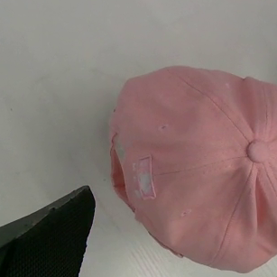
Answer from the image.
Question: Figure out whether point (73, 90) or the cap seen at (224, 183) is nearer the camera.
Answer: The nearer one is the cap seen at (224, 183).

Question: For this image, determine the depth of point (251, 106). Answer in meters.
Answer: 0.232 m from the camera.

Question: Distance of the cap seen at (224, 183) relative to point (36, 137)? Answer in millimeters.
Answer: Looks like 293 mm.

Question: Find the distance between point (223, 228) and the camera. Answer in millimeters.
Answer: Roughly 227 mm.

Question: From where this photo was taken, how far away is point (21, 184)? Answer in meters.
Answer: 0.440 m.

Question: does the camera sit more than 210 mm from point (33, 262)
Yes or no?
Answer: No

